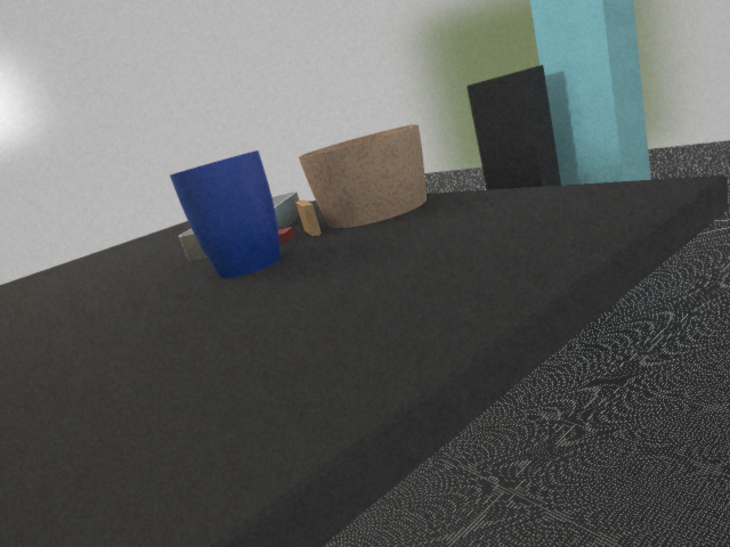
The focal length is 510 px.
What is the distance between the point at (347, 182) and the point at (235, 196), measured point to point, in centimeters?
13.6
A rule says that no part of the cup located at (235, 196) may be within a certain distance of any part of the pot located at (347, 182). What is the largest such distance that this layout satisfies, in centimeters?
6.6
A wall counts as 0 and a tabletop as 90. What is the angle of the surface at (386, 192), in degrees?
8
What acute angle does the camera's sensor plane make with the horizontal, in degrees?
73
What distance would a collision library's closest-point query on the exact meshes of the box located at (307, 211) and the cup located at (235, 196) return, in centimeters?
4.8
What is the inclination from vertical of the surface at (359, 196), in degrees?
8
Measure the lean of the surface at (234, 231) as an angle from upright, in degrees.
7
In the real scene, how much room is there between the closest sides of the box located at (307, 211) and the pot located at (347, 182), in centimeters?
1.0
